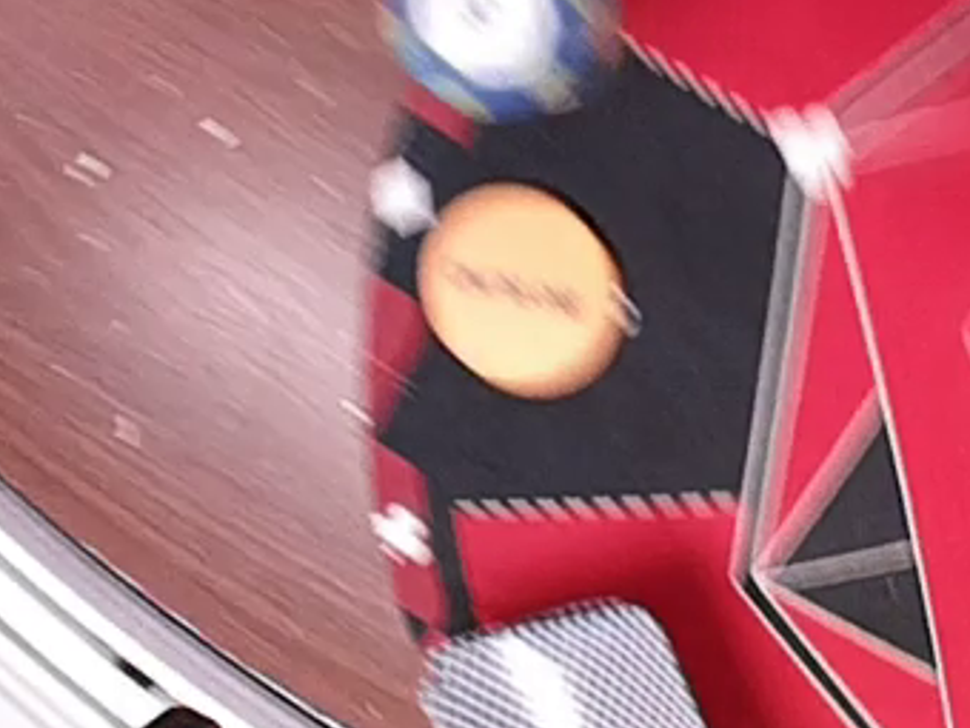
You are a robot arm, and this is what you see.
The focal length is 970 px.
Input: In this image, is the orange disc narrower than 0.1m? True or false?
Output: true
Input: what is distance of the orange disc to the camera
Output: 0.239m
